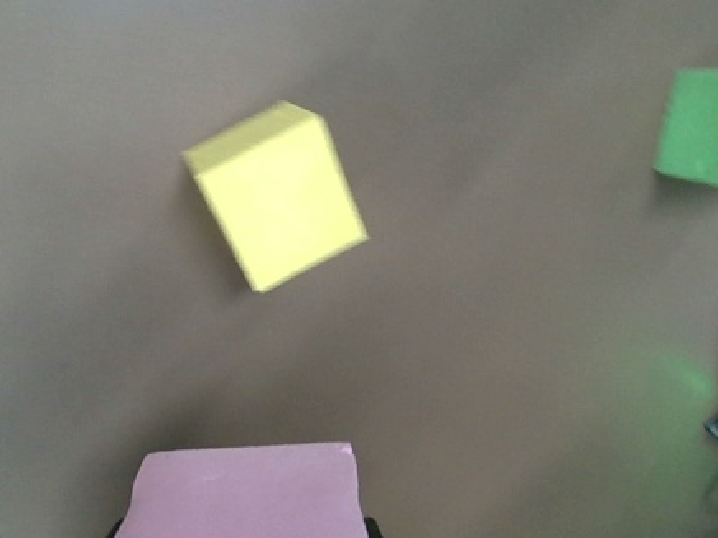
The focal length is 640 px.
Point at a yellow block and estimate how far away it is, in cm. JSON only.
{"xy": [272, 181], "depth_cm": 28.3}
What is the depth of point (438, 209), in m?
0.374
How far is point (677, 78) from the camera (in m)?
0.376
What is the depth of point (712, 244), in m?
0.432
